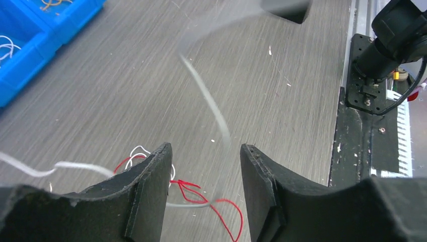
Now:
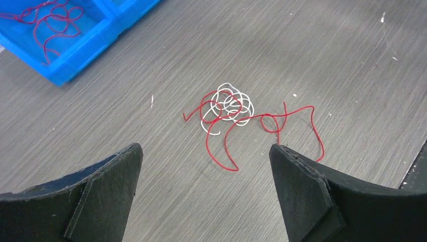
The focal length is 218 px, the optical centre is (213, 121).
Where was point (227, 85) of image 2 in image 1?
[140, 149]
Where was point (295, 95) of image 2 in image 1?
[213, 140]
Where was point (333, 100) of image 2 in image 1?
[249, 136]
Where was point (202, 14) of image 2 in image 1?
[98, 74]
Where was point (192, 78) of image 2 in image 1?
[98, 150]
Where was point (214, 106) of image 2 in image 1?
hidden
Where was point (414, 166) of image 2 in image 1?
[330, 179]
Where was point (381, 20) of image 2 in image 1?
[270, 53]
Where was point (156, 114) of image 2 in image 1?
hidden
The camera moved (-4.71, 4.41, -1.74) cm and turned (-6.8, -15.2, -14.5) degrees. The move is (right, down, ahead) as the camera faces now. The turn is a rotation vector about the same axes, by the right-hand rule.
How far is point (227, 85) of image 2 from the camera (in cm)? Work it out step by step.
Match in image 1: (140, 149)
Lens distortion: small
Corrected for the turn = (140, 149) rotated by (6.8, 15.2, 14.5) degrees = (199, 111)
Parallax in x = 199 − 227 = -28 px
Pixels from centre = 199 − 213 = -14 px
Depth = (focal length × move right − pixels from centre × move ahead) ÷ parallax = (218 × (-4.71) − (-14) × (-1.74)) ÷ (-28) = (-1026.78 − 24.36) ÷ (-28) = -1051.14 ÷ (-28) = 37.5 cm
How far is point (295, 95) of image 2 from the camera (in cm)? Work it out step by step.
Match in image 1: (213, 140)
Lens distortion: small
Corrected for the turn = (213, 140) rotated by (6.8, 15.2, 14.5) degrees = (270, 121)
Parallax in y = 121 − 95 = 26 px
Pixels from centre = 121 − 121 = 0 px
Depth = (focal length × move down − pixels from centre × move ahead) ÷ parallax = (218 × 4.41 − 0 × (-1.74)) ÷ 26 = (961.38 − 0) ÷ 26 = 961.38 ÷ 26 = 37.0 cm
